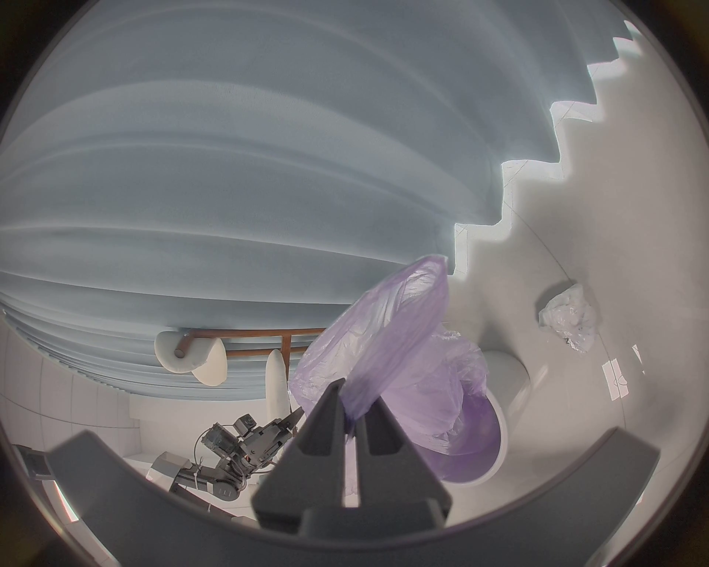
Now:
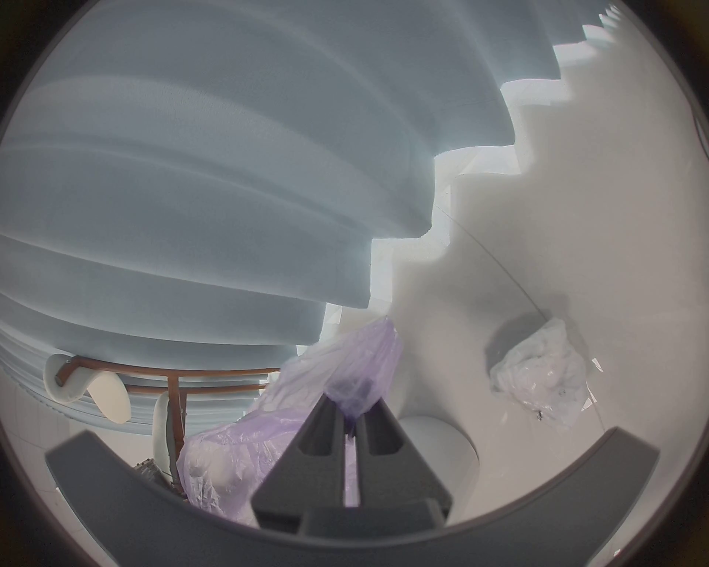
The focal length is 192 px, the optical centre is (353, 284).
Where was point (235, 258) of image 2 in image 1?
[382, 239]
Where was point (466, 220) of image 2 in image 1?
[524, 213]
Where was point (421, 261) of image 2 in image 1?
[492, 241]
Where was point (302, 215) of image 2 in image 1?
[415, 208]
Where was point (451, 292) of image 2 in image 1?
[512, 263]
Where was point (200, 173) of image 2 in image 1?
[354, 180]
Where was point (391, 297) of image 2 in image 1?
[469, 266]
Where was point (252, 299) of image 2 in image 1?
[365, 268]
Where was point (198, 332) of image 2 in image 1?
[326, 294]
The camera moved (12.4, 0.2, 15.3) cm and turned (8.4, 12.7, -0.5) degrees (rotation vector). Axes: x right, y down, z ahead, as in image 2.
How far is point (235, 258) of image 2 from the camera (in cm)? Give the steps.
Same point in image 1: (382, 239)
Lens distortion: too large to triangulate
Depth by eye ≈ 21.8 cm
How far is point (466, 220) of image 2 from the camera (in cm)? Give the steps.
Same point in image 1: (524, 213)
Lens distortion: too large to triangulate
Depth by eye ≈ 26.7 cm
